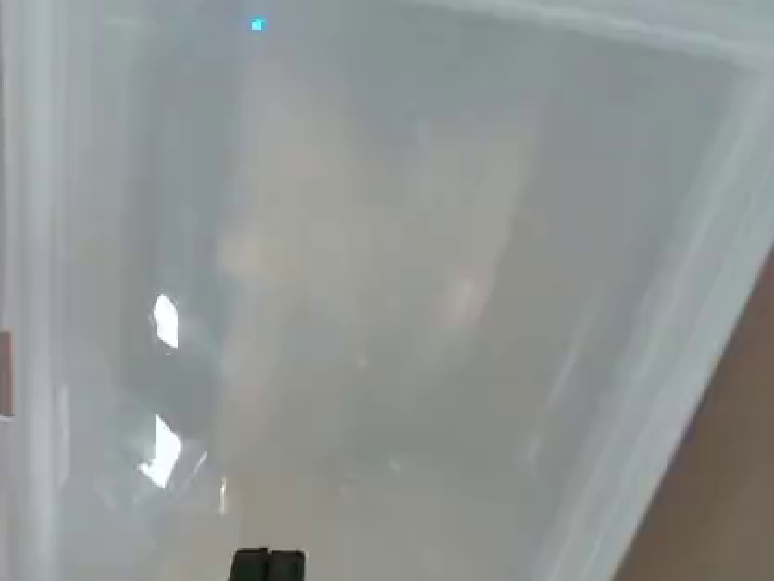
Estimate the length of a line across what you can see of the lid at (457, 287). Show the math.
Real size ≈ 20.3 cm
Opposite edges: (7, 255), (739, 308)
Size in the image = √((739 − 7)² + (308 − 255)²) = 734 px
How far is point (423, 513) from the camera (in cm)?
28.6
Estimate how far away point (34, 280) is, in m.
0.210
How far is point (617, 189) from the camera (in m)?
0.225
